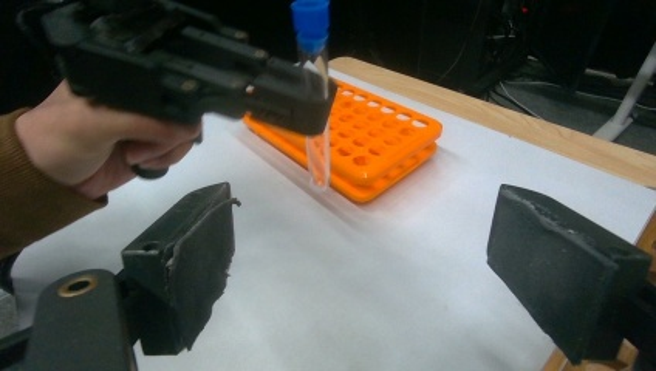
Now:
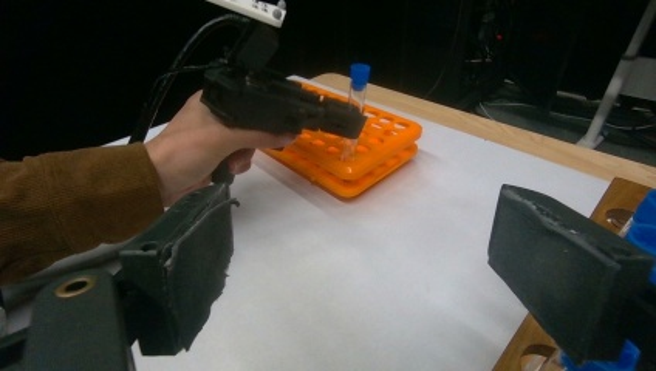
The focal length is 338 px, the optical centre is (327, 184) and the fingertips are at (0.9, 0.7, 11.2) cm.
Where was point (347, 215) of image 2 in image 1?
[361, 221]
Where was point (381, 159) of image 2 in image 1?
[398, 162]
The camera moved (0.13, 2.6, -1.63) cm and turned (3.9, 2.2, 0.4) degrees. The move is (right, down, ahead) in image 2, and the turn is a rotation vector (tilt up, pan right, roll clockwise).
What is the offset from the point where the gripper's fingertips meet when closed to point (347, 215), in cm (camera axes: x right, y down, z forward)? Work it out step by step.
In image 1: (361, 221)
Lens distortion: small
With the camera's turn undone = (361, 221) rotated by (-3.9, -2.2, -0.4) degrees = (349, 244)
Parallax in y = 244 - 215 = 29 px
Pixels from centre = 244 - 184 = 60 px
Depth = (focal length * move down - pixels from centre * move ahead) / parallax = (338 * 2.6 - 60 * (-1.63)) / 29 = (878.8 - (-97.8)) / 29 = 976.6 / 29 = 33.7 cm
Right of the camera = (x - centre x) * depth / focal length = (347 - 327) * 33.7 / 338 = 2.0 cm
Down from the camera = (y - centre y) * depth / focal length = (215 - 184) * 33.7 / 338 = 3.1 cm
Offset = (right, down, depth) - fingertips = (2.0, 3.1, 33.7) - (0.9, 0.7, 11.2) = (1.1, 2.4, 22.5) cm
If I closed now, would that point be between the fingertips? no
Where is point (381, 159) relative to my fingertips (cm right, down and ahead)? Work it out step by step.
In image 1: (398, 162)
Lens distortion: small
With the camera's turn undone = (398, 162) rotated by (-3.9, -2.2, -0.4) degrees = (384, 185)
Parallax in y = 185 - 159 = 26 px
Pixels from centre = 185 - 184 = 1 px
Depth = (focal length * move down - pixels from centre * move ahead) / parallax = (338 * 2.6 - 1 * (-1.63)) / 26 = (878.8 - (-1.63)) / 26 = 880.43 / 26 = 33.9 cm
Right of the camera = (x - centre x) * depth / focal length = (381 - 327) * 33.9 / 338 = 5.4 cm
Down from the camera = (y - centre y) * depth / focal length = (159 - 184) * 33.9 / 338 = -2.5 cm
Offset = (right, down, depth) - fingertips = (5.4, -2.5, 33.9) - (0.9, 0.7, 11.2) = (4.5, -3.2, 22.7) cm
If I closed now, would that point be between the fingertips? no
